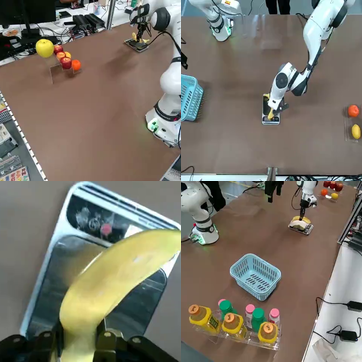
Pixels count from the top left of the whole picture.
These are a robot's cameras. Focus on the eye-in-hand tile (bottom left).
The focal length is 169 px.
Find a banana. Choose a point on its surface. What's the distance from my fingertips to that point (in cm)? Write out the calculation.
Where the fingertips would meet: pixel (82, 321), depth: about 15.6 cm
Banana: pixel (114, 277), depth: about 11.8 cm
Ahead = object depth - fingertip depth = 11.8 - 15.6 = -3.8 cm
Right of the fingertips: about 2.4 cm
Down from the fingertips: about -4.3 cm
Straight-line distance = sqrt(ahead^2 + right^2 + down^2) = sqrt((-3.8)^2 + 2.4^2 + (-4.3)^2) = 6.2 cm
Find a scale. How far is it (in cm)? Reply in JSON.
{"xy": [45, 305], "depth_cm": 20.8}
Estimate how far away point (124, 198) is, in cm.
19.5
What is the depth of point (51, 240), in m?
0.193
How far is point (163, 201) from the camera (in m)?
0.210
